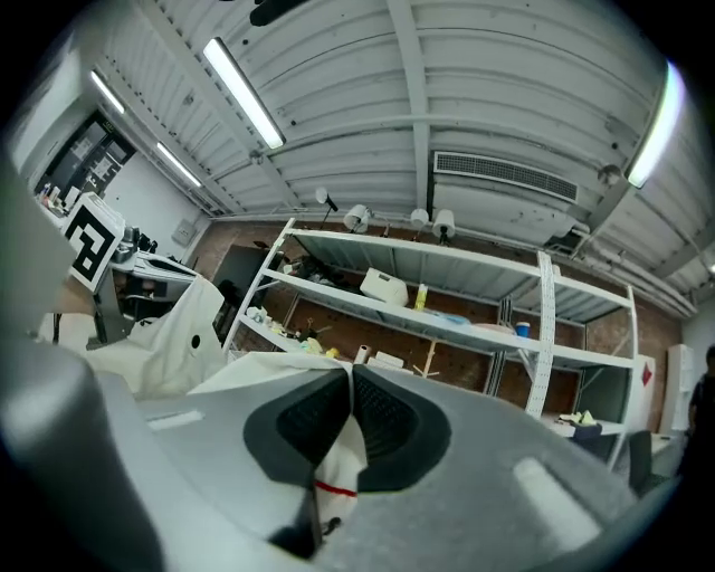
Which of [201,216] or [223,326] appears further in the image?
[201,216]

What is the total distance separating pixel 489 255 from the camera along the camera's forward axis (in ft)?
4.59

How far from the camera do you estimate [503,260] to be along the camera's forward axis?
0.75 m

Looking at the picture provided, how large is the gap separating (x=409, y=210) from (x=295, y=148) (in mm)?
1589

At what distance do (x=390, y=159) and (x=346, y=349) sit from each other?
74.41 inches

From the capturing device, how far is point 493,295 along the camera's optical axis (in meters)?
1.12

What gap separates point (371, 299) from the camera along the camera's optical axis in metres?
0.92

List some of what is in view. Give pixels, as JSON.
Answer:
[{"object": "fabric", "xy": [335, 464]}]

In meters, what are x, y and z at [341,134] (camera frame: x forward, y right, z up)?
(1.345, -0.114, 1.459)

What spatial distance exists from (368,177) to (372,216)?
0.88m

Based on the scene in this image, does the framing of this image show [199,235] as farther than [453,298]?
Yes

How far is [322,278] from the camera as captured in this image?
44.25 inches

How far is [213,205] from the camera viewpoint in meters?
3.25

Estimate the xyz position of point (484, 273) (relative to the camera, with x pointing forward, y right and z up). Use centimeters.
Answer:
(92.0, 84.4, 5.9)

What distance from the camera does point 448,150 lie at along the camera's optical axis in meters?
1.12

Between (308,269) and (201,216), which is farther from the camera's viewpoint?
(201,216)

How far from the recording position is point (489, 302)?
1.19 metres

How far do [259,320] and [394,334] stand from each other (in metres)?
1.10
